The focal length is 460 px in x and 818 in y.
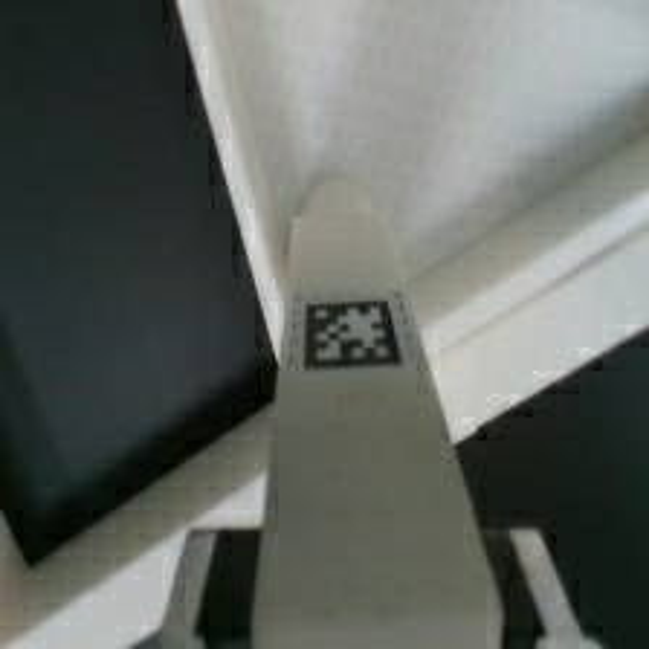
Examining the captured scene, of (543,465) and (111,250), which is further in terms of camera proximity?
(543,465)

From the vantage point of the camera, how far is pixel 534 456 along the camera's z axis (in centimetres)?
20.3

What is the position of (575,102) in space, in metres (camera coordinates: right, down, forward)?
(0.090, -0.045, 0.169)

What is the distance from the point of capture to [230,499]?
17.4 cm

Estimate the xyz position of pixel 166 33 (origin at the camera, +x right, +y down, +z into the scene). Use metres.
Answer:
(-0.058, -0.057, 0.163)

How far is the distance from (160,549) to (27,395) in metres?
0.071

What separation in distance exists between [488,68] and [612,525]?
13.6 centimetres

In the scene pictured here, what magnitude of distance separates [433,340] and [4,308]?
16.9 centimetres

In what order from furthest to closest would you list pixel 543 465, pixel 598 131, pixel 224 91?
pixel 543 465 > pixel 598 131 > pixel 224 91

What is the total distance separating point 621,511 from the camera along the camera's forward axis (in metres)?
0.211

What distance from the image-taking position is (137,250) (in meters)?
0.180

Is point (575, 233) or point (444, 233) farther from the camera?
point (444, 233)

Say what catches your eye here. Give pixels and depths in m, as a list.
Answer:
- tabletop (436, 117): 0.169 m

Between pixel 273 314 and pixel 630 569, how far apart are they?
186 mm

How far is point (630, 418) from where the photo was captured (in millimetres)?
200

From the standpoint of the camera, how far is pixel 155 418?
0.196m

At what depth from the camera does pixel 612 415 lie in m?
0.199

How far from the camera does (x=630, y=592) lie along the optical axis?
8.70 inches
